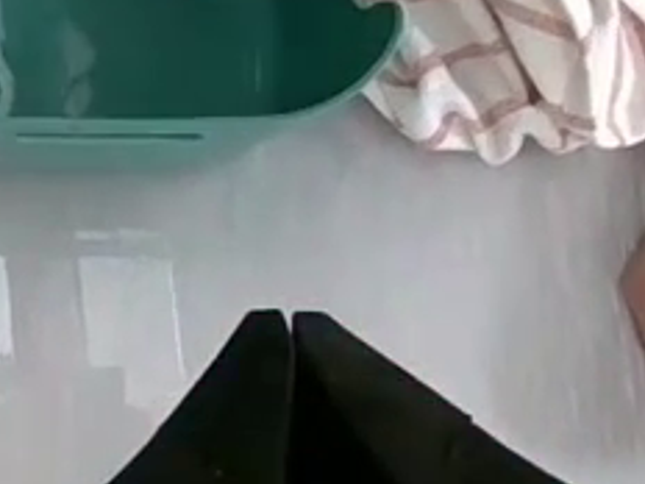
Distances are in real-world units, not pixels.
Operator: how far apart point [593, 171] and point [404, 482]
Robot: 0.379 m.
Operator: how far apart point [390, 296] and point [529, 324]
Robot: 0.063 m.
Operator: how far apart point [268, 285] and point [132, 204]
Robot: 0.066 m.
Operator: Need to know how much deeper point [593, 171] is than point [109, 301].
Robot: 0.063 m.
Operator: Tell me: point [268, 285] or point [404, 482], which is nearer the camera?
Robot: Point [404, 482].
Operator: Depth to point [390, 296], please.
Robot: 0.392 m.
